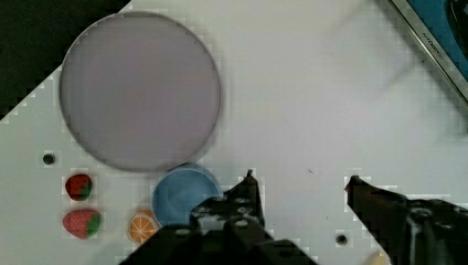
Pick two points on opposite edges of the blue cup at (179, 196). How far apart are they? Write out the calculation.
True size ≈ 10.2 cm
Edge pixels: (156, 217), (208, 172)
Size in the image = √((208 − 156)² + (217 − 172)²) = 69 px
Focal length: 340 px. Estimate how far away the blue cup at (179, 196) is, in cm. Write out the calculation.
Depth = focal length × true size ÷ size in the image = 340 × 10.2 ÷ 69 = 50.3 cm
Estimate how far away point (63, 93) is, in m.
0.527
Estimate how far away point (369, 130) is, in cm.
53.5
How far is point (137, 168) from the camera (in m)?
0.540
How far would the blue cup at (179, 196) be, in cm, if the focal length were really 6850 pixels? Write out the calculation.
Depth = focal length × true size ÷ size in the image = 6850 × 10.2 ÷ 69 = 1012.6 cm
